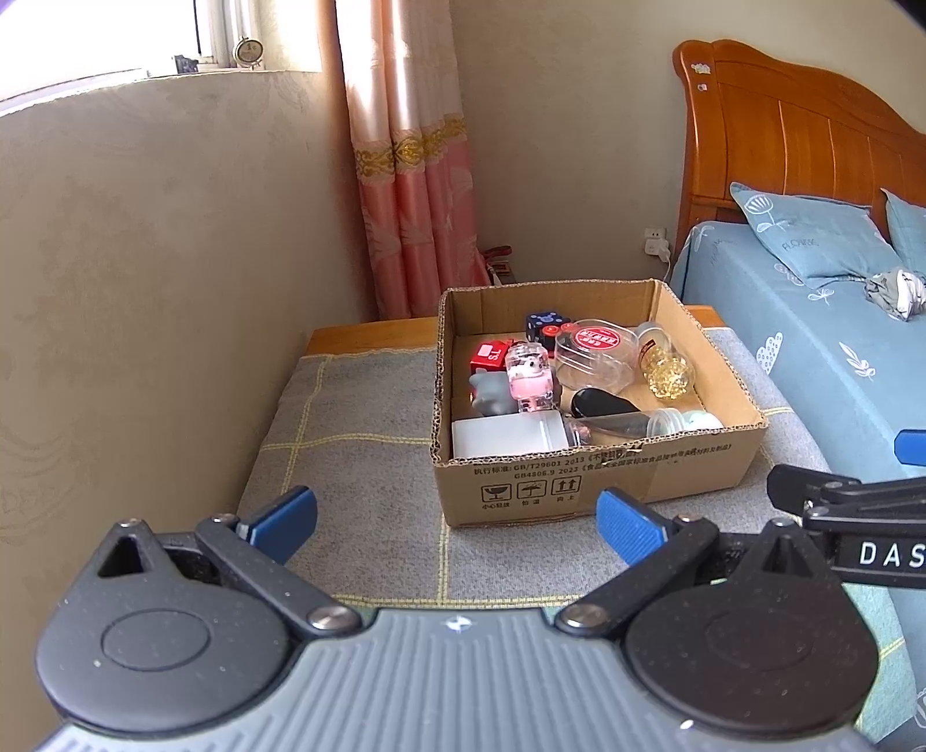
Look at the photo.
At what distance from the camera does the orange wooden headboard appear? [mm] Reply in plain English. -> The orange wooden headboard has a depth from the camera of 917 millimetres.
Can you estimate how long the pink bottle-shaped keychain charm is? [mm] Reply in plain English. -> The estimate for the length of the pink bottle-shaped keychain charm is 52 millimetres.
Give your best guess for how wide the pink bottle-shaped keychain charm is. [mm] Reply in plain English. -> The width across the pink bottle-shaped keychain charm works out to 34 millimetres.
Which is nearer to us in this shot, the cardboard box or the grey toy seen at <493, 398>? Reply in plain English. -> Between the cardboard box and the grey toy seen at <493, 398>, the lens is nearest to the cardboard box.
